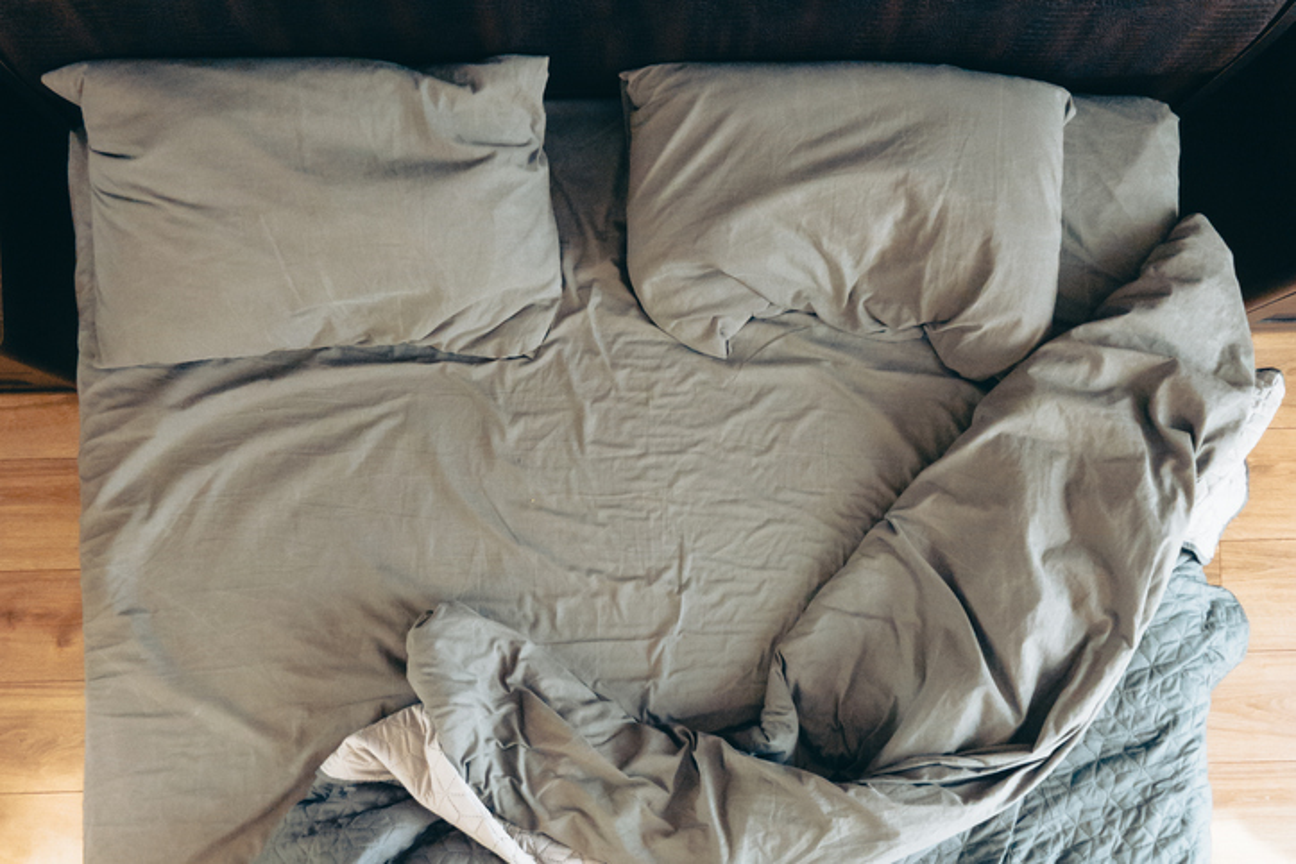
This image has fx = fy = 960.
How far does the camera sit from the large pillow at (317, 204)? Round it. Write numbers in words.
One hundred thirty-six centimetres
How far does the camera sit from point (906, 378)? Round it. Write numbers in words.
One hundred fifty-two centimetres
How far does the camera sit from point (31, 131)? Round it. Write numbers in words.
One hundred fifty-three centimetres
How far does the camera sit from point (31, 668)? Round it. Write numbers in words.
One hundred seventy-seven centimetres
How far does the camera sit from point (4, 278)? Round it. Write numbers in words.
One hundred fifty centimetres
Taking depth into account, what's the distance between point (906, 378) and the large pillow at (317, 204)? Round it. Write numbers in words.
Ninety-two centimetres
